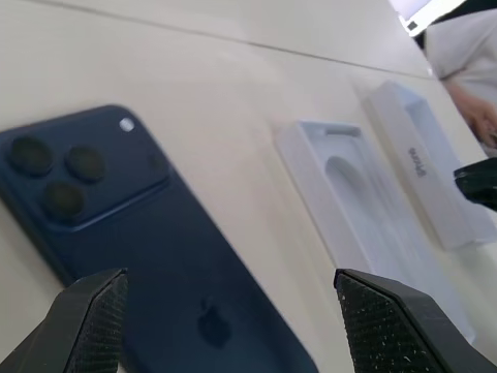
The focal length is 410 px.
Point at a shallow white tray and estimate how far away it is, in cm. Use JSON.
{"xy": [428, 160], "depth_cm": 38.7}
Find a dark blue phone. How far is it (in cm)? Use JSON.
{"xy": [86, 180], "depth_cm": 16.0}
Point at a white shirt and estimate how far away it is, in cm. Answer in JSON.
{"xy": [478, 49], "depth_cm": 99.1}
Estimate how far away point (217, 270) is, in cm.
18.7
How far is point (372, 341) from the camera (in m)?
0.084
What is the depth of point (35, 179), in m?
0.147
